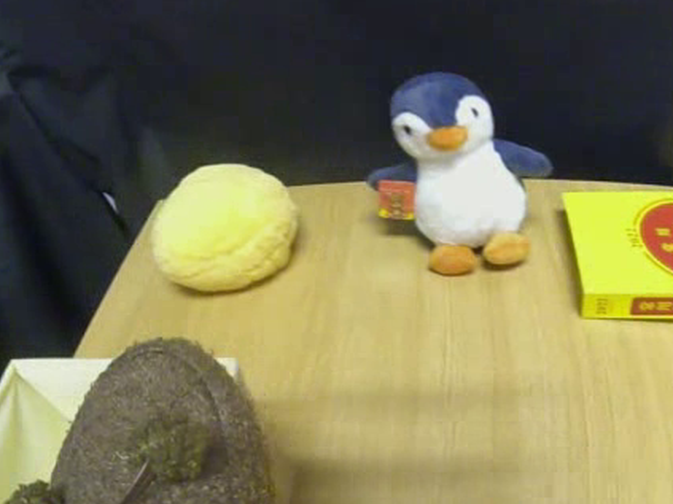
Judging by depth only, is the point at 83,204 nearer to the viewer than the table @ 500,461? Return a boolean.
false
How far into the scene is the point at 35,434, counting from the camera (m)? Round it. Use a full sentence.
The depth of the point at 35,434 is 0.35 m.
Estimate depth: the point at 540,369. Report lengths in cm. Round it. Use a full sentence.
Measured from the camera, the point at 540,369 is 45 cm away.
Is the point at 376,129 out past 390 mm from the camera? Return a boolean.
true
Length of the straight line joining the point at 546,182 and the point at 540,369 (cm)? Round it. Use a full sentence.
The direct distance between the point at 546,182 and the point at 540,369 works out to 33 cm.
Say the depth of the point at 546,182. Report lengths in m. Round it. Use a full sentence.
Measured from the camera, the point at 546,182 is 0.66 m away.
